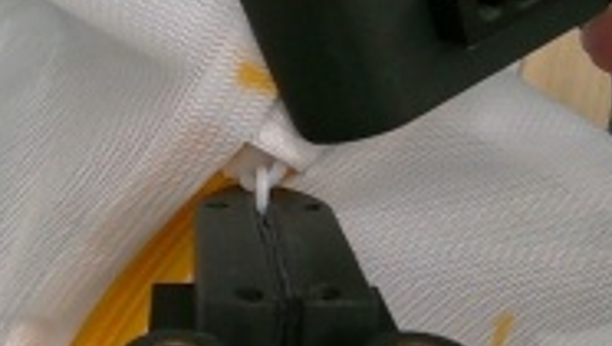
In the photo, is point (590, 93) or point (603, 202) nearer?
point (603, 202)

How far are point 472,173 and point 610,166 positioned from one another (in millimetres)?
26

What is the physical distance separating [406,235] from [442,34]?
39 mm

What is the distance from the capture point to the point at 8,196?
137 mm

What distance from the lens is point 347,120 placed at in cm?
12.1

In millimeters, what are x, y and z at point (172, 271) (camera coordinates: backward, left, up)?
(-126, 24, -18)

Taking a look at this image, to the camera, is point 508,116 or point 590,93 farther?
point 590,93

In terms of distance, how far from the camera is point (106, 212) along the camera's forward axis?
0.116 metres

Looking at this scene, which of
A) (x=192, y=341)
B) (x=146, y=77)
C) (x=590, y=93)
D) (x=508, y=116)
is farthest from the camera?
(x=590, y=93)

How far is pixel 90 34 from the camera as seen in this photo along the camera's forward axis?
0.133 meters

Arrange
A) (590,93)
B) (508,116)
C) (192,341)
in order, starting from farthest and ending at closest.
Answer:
1. (590,93)
2. (508,116)
3. (192,341)

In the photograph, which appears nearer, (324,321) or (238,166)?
(324,321)

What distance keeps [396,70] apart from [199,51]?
32 millimetres

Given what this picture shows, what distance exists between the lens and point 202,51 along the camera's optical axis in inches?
4.82

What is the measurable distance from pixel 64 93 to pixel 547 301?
0.102 m

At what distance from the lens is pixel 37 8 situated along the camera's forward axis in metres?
0.143

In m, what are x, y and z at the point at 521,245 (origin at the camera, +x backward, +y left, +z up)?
(-0.141, -0.040, -0.014)

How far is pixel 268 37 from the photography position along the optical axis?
11.9 centimetres

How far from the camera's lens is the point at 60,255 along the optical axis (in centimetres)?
12.4

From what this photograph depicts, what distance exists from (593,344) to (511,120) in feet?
0.156

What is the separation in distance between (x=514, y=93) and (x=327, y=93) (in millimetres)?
41

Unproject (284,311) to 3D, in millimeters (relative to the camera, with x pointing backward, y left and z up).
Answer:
(-84, 3, -16)

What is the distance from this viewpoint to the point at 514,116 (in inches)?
5.49
